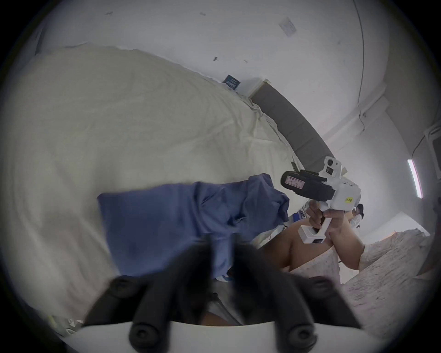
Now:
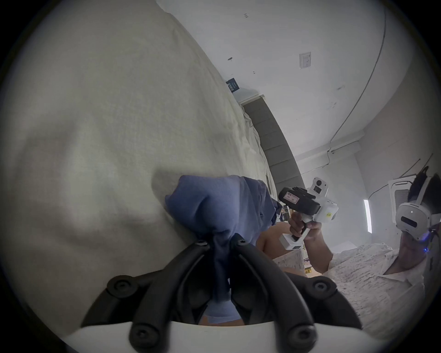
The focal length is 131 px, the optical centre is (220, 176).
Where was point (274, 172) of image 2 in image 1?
[301, 156]
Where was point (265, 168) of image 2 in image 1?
[289, 154]
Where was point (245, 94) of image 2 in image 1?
[249, 85]
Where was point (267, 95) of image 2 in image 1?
[270, 78]
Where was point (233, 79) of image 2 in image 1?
[229, 76]
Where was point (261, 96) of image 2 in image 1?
[265, 81]
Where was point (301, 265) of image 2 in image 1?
[333, 262]
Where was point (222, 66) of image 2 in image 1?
[212, 69]
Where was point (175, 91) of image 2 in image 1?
[124, 135]
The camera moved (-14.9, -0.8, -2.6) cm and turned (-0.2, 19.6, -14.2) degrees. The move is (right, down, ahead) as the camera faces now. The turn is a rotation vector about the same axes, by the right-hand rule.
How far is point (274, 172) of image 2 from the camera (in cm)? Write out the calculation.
In image 1: (301, 156)
Lens distortion: too large to triangulate
Depth by eye: about 108.8 cm
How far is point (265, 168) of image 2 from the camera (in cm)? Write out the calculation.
In image 1: (289, 154)
Lens distortion: too large to triangulate
Depth by eye: about 101.2 cm
